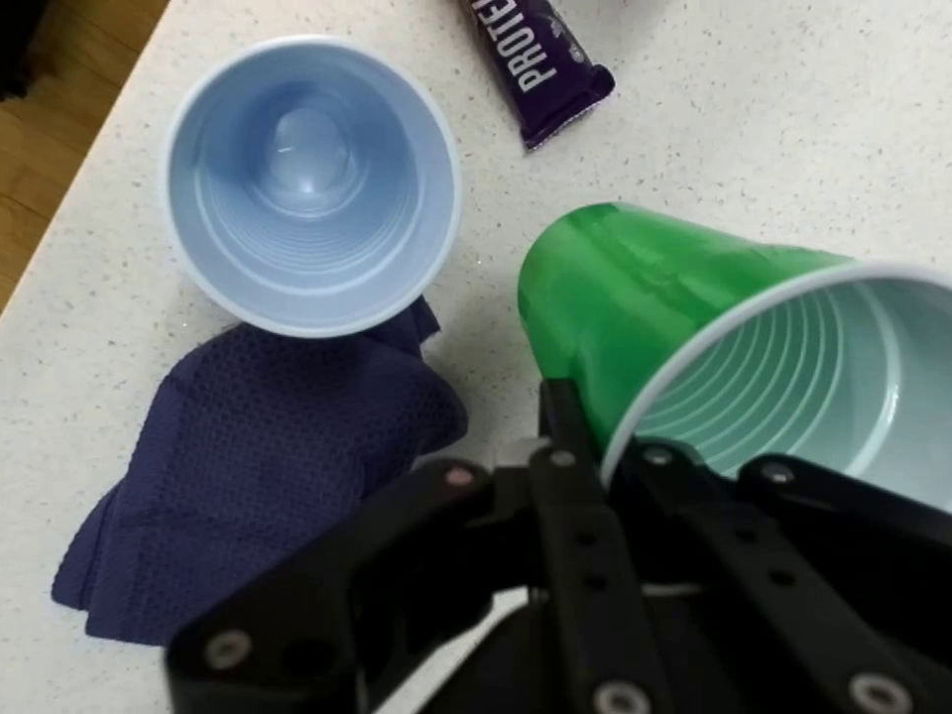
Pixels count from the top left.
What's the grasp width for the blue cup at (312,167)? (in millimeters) About 92 mm
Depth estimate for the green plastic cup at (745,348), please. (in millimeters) About 204 mm
